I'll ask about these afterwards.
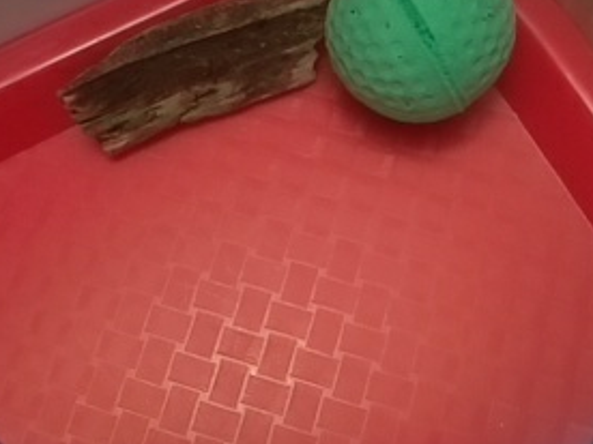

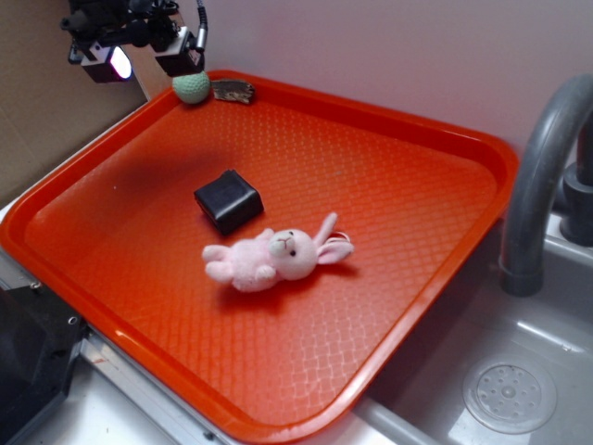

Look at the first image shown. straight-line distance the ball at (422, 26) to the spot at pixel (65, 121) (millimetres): 87
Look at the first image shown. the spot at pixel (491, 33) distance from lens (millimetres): 142
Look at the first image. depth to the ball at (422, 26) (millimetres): 138
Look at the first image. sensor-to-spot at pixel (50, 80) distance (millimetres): 161
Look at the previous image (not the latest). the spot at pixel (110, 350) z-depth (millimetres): 154
